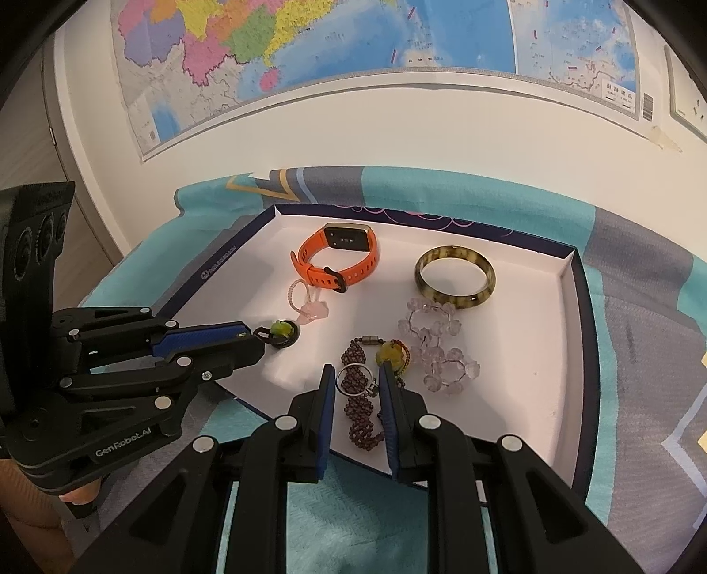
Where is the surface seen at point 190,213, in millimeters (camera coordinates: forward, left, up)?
(429, 317, 176)

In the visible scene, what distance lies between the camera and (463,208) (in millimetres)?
244

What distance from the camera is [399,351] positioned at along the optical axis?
149mm

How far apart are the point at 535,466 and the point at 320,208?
259 mm

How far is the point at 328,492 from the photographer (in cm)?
11.3

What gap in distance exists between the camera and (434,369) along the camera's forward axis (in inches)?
5.74

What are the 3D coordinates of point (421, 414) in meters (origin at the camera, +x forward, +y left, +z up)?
(0.087, -0.023, -0.038)

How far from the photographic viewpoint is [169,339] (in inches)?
4.70

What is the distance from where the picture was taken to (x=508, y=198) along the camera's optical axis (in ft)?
0.71

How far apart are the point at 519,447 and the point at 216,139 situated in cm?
49.9

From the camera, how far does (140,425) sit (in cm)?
6.6

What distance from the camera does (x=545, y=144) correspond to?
17.4cm

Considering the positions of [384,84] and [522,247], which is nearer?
[522,247]

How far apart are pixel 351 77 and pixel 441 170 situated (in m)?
0.14

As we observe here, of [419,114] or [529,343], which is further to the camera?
[419,114]

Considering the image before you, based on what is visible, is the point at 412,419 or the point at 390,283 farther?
the point at 390,283

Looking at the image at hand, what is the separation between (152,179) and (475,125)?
2.381 ft

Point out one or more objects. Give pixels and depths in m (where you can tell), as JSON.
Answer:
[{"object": "dark red bead chain", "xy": [360, 411]}, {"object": "silver ring", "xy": [353, 381]}, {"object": "clear bead bracelet", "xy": [435, 349]}, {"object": "map", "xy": [309, 58]}, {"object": "yellow charm", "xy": [391, 353], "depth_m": 0.149}]
